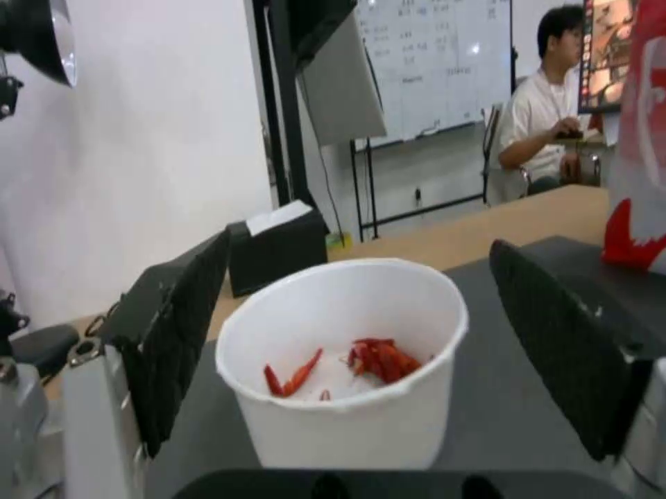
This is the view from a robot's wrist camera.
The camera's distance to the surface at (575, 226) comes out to 27 inches.
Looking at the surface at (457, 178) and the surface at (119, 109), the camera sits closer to the surface at (119, 109).
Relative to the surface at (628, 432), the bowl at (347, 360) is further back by 13 inches.
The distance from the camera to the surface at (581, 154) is 66 inches.
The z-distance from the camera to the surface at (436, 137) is 125 inches.
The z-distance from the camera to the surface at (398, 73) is 112 inches.
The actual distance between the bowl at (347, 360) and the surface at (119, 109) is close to 24 inches.
